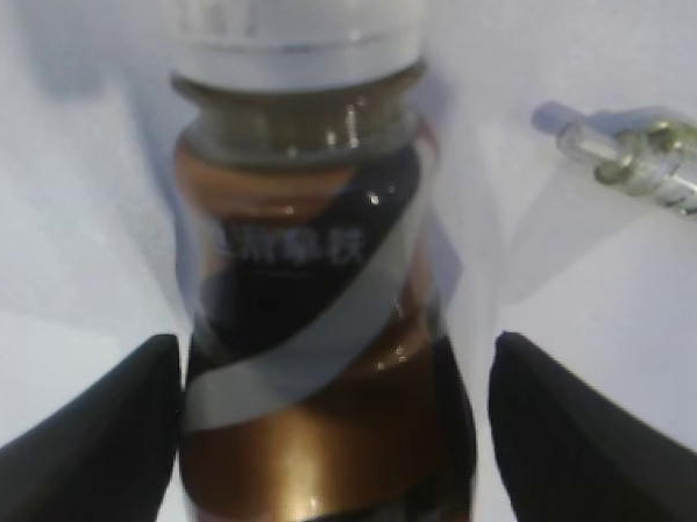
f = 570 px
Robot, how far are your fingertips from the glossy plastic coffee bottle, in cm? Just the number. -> 4.4
